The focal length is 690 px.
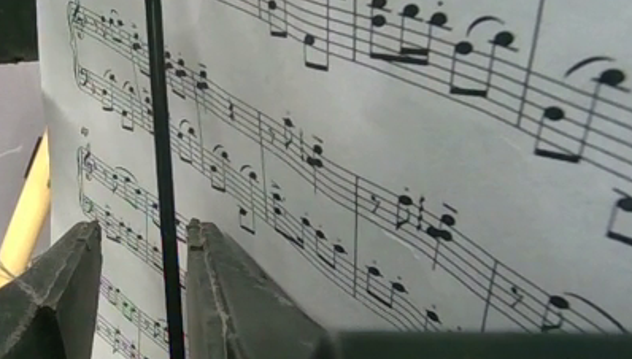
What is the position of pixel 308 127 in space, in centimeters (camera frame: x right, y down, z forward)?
(-0.1, -0.8, 10.4)

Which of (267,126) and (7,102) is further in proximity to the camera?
(7,102)

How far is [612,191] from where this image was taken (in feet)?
0.227

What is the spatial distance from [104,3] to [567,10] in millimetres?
112

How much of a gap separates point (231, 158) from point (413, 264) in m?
0.045

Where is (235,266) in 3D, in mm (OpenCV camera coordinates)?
(-14, 14, 114)

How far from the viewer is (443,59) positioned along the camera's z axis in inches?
3.10

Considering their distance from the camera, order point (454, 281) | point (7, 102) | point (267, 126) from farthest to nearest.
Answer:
1. point (7, 102)
2. point (267, 126)
3. point (454, 281)

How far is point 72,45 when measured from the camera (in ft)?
0.570

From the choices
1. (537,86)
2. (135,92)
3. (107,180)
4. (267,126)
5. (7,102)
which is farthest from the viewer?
(7,102)

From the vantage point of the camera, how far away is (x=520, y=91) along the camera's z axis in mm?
73

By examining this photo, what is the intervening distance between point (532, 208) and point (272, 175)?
5.2 cm

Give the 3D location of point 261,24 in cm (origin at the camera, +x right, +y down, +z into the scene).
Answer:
(-0.8, -2.3, 10.3)

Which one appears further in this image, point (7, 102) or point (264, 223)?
point (7, 102)

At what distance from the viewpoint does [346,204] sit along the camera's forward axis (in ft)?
0.345

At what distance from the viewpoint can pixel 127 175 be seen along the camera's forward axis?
17.5 cm

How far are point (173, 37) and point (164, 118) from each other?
0.052 feet

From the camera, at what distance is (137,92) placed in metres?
0.156

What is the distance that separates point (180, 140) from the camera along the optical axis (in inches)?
5.68

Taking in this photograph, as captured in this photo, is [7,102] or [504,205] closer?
[504,205]

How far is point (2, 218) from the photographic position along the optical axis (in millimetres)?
827
